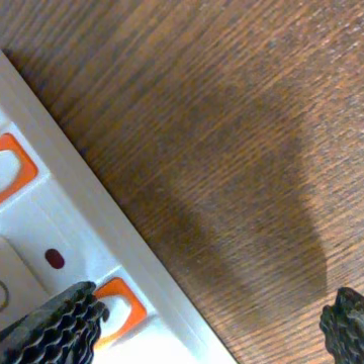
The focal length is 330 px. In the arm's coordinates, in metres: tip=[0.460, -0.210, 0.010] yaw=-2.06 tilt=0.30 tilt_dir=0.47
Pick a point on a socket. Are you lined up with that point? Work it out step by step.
Socket: pixel (63, 216)
Where the gripper would land: (230, 269)
Error right in the picture ≈ -0.046 m
Error up in the picture ≈ 0.023 m
Picture right, in the arm's axes = (cos(yaw), sin(yaw)) = (cos(-2.06), sin(-2.06)) = (-0.470, -0.883)
Picture up, in the arm's axes = (-sin(yaw), cos(yaw)) = (0.883, -0.470)
Move = error right × picture right + error up × picture up = -0.046 × (-0.470, -0.883) + 0.023 × (0.883, -0.470) = (0.042, 0.030) m
Target = tip + move = (0.460, -0.210) + (0.042, 0.030) = (0.502, -0.180) m
Distance to move = √(0.042² + 0.030²) = 0.052 m
Lined up (within 0.02 m)? 0.052 ≥ 0.02, so no
